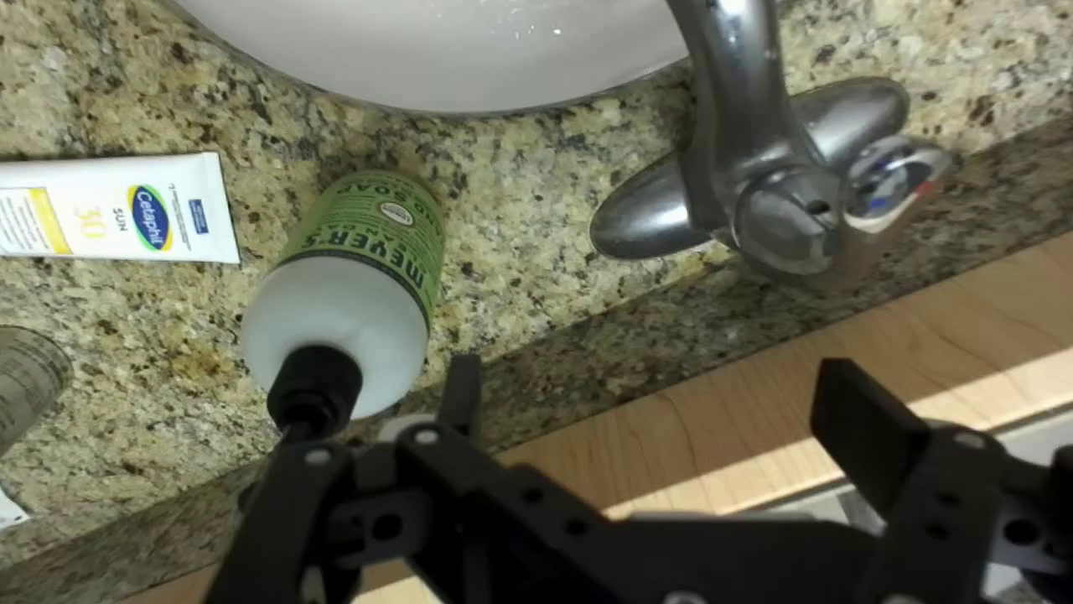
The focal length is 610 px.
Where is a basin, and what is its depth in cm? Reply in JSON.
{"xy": [469, 59], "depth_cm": 28.4}
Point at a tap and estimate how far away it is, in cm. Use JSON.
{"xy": [759, 155], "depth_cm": 23.4}
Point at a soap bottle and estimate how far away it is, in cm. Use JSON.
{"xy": [356, 268], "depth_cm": 20.8}
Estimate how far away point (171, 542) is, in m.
0.361
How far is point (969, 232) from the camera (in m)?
0.260
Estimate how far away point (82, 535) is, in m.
0.425
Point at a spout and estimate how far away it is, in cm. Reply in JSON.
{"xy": [732, 76], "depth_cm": 21.6}
